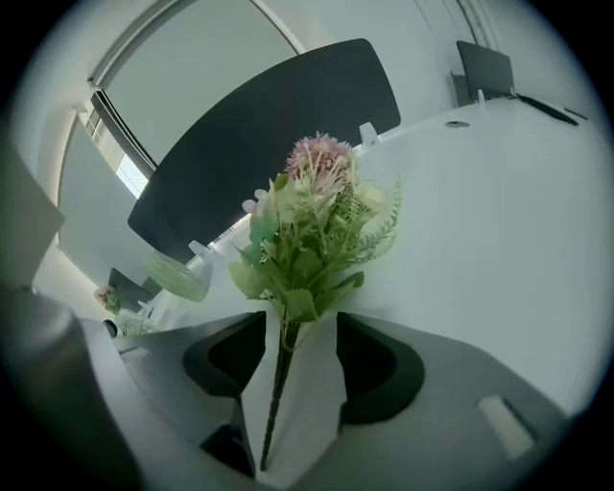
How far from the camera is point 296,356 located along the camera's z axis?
0.101 meters

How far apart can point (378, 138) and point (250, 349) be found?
16.86 inches

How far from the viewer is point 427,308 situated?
0.079 meters

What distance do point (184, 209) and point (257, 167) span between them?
0.700 ft

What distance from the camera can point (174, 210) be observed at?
0.947ft

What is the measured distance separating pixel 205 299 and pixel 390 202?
332mm

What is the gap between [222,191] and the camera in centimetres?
29.5

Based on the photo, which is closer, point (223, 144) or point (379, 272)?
point (379, 272)

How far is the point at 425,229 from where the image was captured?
4.55 inches

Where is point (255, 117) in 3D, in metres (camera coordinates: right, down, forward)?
(-0.095, -0.241, 0.220)

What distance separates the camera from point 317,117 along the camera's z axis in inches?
9.50

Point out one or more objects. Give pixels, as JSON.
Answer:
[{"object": "dark stem", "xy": [279, 384]}]

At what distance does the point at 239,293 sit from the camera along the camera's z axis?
0.624 feet

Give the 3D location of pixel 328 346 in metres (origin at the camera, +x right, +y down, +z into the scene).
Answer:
(0.018, 0.081, 0.097)

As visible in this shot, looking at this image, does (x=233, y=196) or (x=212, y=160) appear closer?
(x=212, y=160)

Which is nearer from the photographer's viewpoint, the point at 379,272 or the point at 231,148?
the point at 379,272

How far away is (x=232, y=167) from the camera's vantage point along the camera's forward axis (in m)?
0.270

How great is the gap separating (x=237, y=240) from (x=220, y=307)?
16.2 centimetres
